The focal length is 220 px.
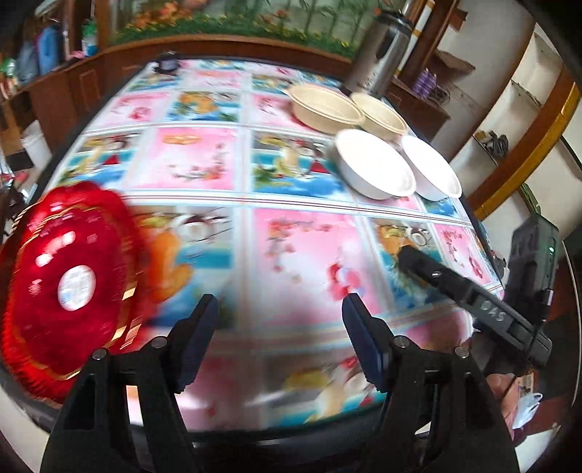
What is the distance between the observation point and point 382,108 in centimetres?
43.0

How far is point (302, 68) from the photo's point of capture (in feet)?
1.799

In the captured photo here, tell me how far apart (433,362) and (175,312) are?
17.7 cm

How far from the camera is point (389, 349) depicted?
6.9 centimetres

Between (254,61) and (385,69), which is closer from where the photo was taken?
(385,69)

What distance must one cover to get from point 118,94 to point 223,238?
1.478 feet

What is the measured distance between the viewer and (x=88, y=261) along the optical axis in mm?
153

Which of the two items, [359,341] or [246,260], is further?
[246,260]

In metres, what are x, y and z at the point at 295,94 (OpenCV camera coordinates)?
(0.028, -0.257, 0.340)

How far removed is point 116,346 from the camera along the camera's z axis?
11.6 centimetres

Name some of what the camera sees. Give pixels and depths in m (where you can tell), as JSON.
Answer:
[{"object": "steel flask", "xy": [382, 51]}, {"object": "table", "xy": [204, 160], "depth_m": 0.257}]

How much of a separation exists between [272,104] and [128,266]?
37.0 centimetres

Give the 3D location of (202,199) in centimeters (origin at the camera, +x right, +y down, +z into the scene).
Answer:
(-8.2, -4.1, 22.6)

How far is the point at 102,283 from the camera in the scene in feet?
0.487

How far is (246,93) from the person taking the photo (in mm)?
380

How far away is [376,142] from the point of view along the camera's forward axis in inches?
12.06

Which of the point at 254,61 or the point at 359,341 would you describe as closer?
the point at 359,341

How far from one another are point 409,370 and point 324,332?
13.1 centimetres
